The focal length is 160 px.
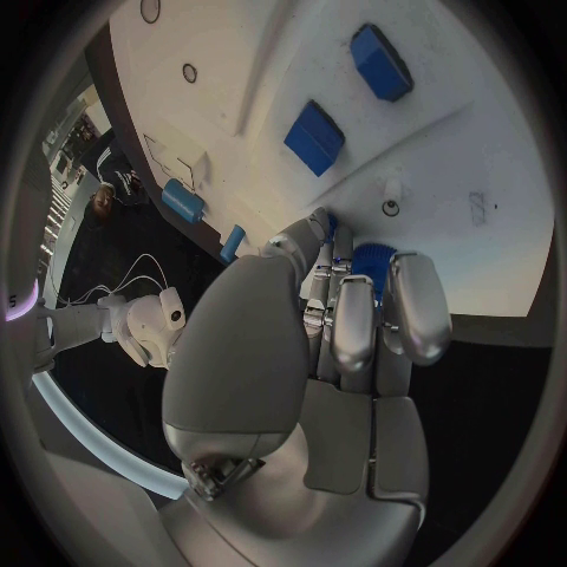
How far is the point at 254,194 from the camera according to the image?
14.5 cm

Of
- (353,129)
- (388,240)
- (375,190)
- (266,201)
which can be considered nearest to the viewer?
(353,129)

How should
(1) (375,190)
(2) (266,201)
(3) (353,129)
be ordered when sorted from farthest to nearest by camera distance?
(2) (266,201)
(1) (375,190)
(3) (353,129)

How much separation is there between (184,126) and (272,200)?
0.100m

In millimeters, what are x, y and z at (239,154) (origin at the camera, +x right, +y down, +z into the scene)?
(-37, -83, 110)

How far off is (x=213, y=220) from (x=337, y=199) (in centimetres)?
22.0

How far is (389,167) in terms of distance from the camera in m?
0.065

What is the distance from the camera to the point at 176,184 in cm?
18.0

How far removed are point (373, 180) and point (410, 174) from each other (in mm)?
21

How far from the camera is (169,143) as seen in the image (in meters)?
0.105

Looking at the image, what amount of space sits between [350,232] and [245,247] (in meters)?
0.172

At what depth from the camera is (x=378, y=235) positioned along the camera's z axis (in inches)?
4.28

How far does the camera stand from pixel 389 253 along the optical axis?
0.355 feet

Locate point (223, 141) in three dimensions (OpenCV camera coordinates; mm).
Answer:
(-49, -91, 103)

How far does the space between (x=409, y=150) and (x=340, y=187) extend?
0.046m

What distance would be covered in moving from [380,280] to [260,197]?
123 mm

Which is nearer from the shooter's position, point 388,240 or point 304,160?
point 304,160

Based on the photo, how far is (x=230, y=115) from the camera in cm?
7.5

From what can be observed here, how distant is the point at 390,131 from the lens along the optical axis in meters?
0.047

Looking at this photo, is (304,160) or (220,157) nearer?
(304,160)

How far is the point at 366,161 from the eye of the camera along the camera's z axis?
6.4 cm

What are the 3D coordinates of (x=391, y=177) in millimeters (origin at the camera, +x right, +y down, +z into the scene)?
(56, -46, 68)

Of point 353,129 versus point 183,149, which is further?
point 183,149
